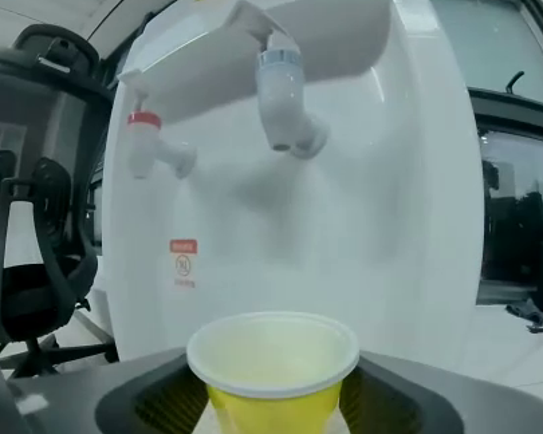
Is the spot at (242, 212) set back farther from the camera than the spot at (339, 194)? Return JSON.
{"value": true}

In terms of depth, which comes first from the camera: the red tap or the spot at (122, 271)? Return JSON.
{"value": "red tap"}

Give a pixel on a pale tap, and its distance along the optical axis in cm. Return JSON.
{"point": [283, 91], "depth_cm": 8.8}

From where this photo was taken, how far away is the spot at (396, 193), in cm? Return JSON.
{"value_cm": 10.2}

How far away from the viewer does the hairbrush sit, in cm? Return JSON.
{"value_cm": null}

